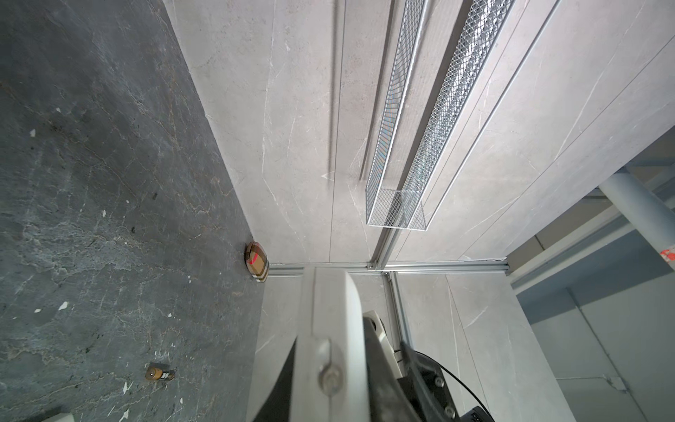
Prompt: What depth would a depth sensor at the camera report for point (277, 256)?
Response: 84.1cm

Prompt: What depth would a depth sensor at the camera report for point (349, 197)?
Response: 61.6cm

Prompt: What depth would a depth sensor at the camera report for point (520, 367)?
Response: 75.8cm

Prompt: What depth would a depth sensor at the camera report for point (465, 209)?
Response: 67.9cm

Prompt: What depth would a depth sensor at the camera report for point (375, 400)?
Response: 6.3cm

